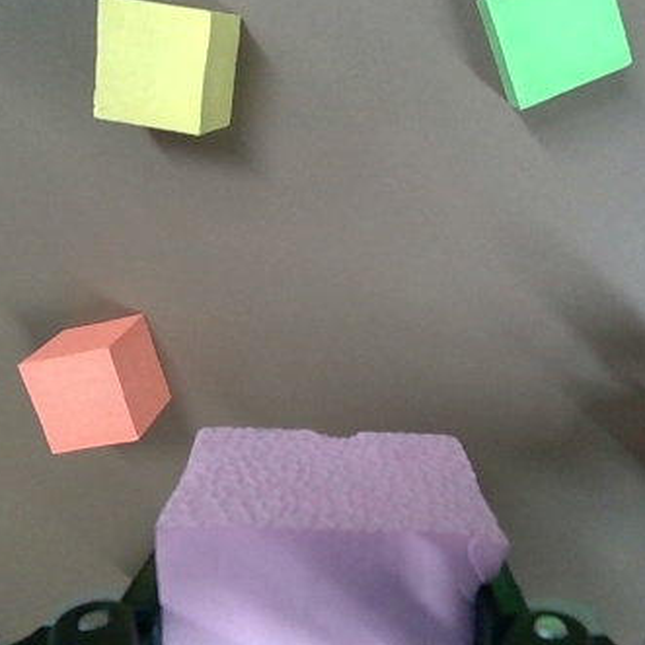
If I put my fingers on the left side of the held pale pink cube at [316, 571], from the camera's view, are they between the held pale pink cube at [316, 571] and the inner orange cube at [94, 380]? yes
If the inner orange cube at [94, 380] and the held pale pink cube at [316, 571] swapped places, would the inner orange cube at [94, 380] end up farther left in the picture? no
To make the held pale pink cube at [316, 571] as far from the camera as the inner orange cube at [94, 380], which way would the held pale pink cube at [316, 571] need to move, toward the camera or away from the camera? away from the camera
